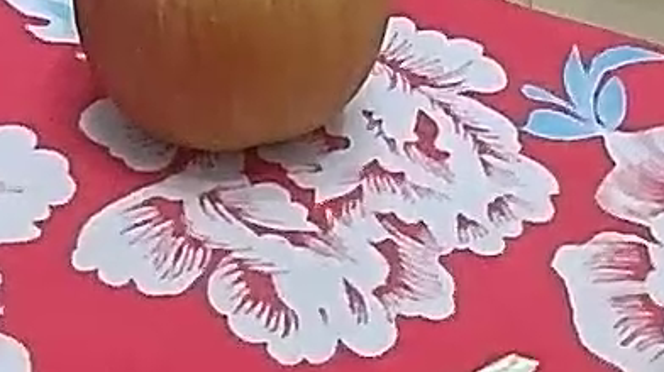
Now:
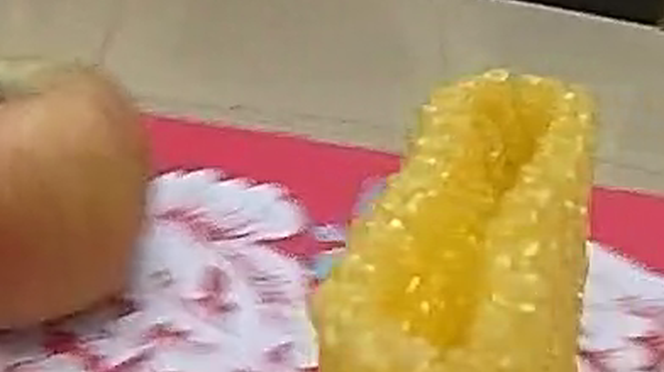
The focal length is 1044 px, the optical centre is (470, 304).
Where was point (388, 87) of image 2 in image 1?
hidden
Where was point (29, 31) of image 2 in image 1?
out of view
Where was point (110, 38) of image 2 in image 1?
out of view
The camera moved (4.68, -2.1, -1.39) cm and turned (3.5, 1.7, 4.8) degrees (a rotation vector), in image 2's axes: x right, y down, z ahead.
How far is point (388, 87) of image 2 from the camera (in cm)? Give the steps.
In image 1: hidden, so can't triangulate
Depth by eye ≈ 147.0 cm
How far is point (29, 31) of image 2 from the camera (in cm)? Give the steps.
In image 1: out of view, so can't triangulate
Depth by eye ≈ 137.6 cm
